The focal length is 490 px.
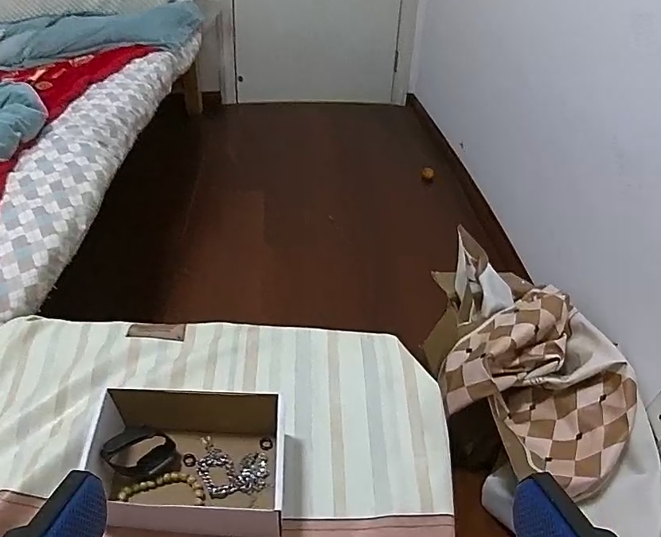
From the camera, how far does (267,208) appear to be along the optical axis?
5.433 ft

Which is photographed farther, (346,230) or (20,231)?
(346,230)

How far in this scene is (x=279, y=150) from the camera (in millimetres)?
2008

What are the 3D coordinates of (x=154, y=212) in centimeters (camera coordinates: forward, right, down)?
(161.1, -59.8, -20.6)

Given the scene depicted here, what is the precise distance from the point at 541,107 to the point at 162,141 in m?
1.561

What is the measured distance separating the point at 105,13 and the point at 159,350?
198.9 cm

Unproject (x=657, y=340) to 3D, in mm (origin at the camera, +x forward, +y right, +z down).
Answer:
(776, 622, 114)

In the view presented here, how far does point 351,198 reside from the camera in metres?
1.734

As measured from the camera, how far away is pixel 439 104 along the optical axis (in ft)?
6.847

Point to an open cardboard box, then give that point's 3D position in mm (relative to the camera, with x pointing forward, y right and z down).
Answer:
(197, 519), at (371, -114, 214)

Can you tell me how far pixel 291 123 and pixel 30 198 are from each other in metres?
1.588

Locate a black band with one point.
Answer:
(139, 450)

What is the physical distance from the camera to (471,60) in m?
1.651

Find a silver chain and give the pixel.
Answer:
[236, 474]

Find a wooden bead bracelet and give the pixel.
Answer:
(161,487)

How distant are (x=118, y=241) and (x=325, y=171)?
2.688 ft

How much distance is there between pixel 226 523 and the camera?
375 millimetres

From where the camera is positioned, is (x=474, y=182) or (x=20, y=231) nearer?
(x=20, y=231)

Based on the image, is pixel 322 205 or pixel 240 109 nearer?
pixel 322 205

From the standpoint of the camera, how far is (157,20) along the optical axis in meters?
1.661

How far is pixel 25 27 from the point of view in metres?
1.757
